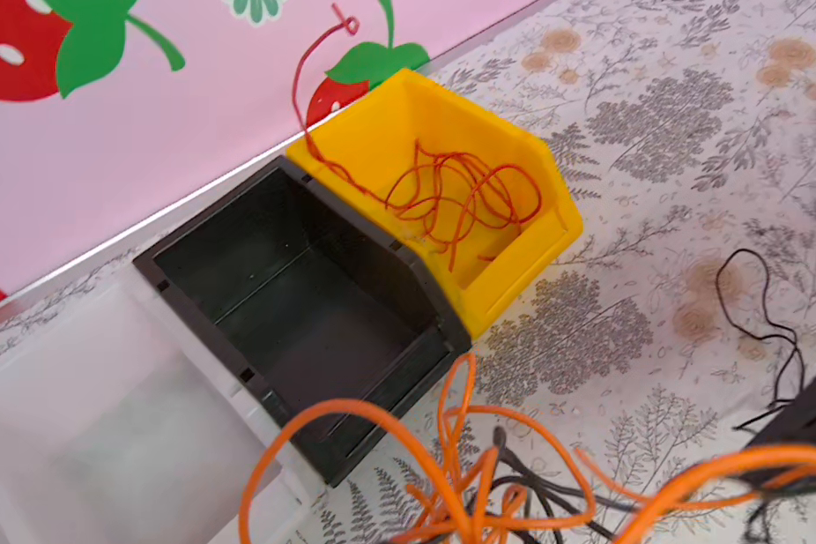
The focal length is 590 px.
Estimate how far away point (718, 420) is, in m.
0.37
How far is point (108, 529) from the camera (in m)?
0.36
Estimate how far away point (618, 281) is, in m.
0.44
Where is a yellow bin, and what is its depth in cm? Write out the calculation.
Location: (513, 290)
Edges: (362, 98), (542, 272)
Size in pixels = √((542 − 362)² + (272 − 98)²) = 250 px
Actual size ≈ 18.5 cm
Depth = focal length × actual size / size in pixels = 590 × 18.5 / 250 = 43.7 cm
